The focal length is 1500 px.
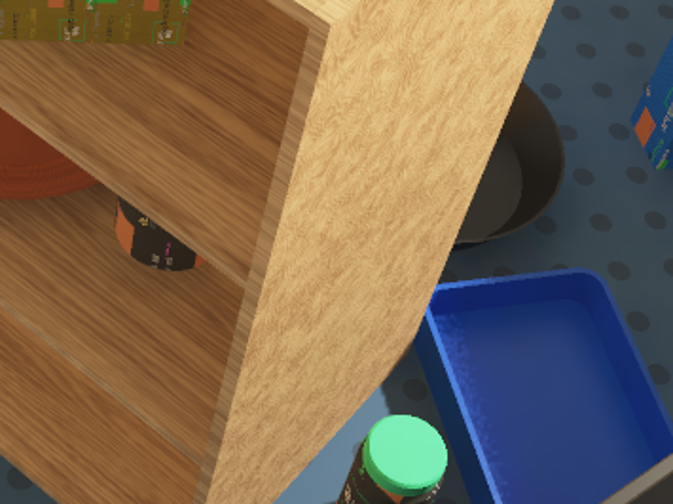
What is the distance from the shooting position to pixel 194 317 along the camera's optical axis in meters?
0.987

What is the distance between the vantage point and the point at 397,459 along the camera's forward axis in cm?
104.2

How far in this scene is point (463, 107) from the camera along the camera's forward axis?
90.0 centimetres

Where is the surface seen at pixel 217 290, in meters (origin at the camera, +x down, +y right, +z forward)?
(0.026, -0.080, 1.003)

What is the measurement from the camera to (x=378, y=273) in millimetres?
977

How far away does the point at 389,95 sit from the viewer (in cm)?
75.5

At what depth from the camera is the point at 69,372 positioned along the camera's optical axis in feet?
3.824

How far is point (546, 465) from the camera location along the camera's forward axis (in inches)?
47.56

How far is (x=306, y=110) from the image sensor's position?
2.180 ft

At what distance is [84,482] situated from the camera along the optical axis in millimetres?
1113
